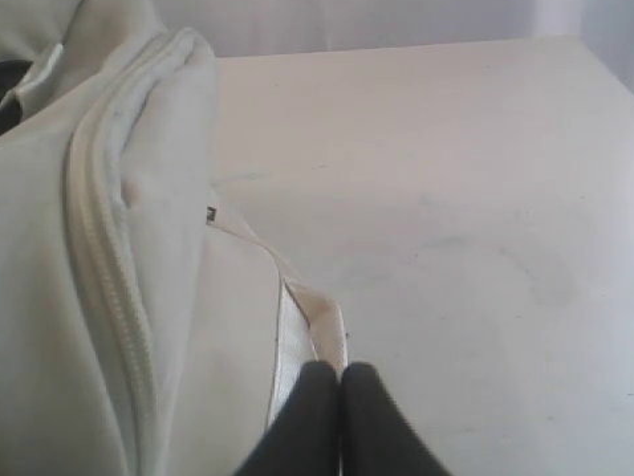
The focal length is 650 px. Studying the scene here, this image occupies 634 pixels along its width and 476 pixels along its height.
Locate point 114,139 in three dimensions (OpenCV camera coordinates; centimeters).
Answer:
(-5.1, -2.5, 16.6)

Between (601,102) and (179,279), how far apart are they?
0.52 meters

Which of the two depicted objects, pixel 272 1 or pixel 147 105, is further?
pixel 272 1

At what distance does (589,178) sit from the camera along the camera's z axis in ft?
1.55

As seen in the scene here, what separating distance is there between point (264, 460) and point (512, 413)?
0.25m

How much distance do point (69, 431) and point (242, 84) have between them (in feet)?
1.86

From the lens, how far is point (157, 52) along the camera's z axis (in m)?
0.23

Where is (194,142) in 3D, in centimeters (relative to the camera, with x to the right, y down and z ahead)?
(-3.6, -2.8, 19.4)

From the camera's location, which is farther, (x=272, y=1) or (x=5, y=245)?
(x=272, y=1)

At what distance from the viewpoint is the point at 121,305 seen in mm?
141

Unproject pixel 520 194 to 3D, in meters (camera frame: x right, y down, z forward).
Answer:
(0.145, -0.031, 0.463)

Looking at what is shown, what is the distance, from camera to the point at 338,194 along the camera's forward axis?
48.0 cm

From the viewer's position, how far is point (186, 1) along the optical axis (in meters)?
0.75

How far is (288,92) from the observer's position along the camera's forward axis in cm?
63.8

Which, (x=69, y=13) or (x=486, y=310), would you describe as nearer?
(x=69, y=13)

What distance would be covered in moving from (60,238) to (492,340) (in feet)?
0.85

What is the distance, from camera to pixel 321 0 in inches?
29.31

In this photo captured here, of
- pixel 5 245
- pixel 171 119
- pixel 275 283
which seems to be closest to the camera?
pixel 5 245

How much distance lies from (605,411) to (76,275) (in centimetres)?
26.0

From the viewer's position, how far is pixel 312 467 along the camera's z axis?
0.267 feet

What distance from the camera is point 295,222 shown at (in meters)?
0.45

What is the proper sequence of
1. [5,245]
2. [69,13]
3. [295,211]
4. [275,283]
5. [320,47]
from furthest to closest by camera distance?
[320,47] > [295,211] > [275,283] > [69,13] > [5,245]

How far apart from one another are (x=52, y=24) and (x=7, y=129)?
72mm
